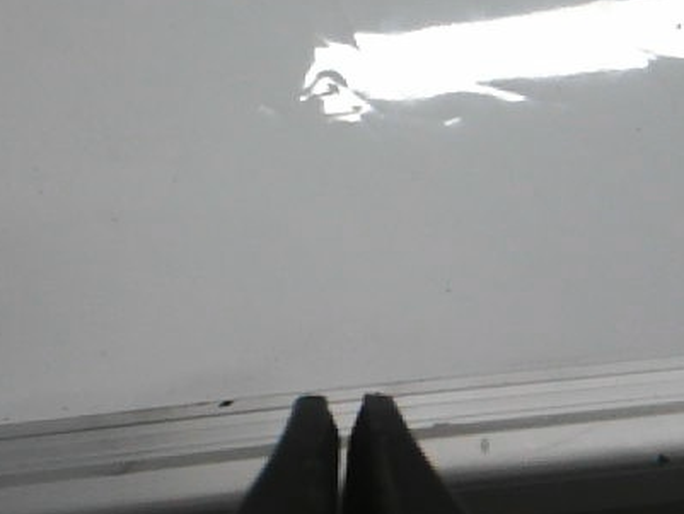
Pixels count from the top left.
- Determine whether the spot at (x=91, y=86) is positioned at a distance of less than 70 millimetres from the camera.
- No
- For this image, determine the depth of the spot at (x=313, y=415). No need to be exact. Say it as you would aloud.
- One hundred five millimetres
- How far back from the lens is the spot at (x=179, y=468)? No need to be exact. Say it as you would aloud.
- One hundred fifty-two millimetres
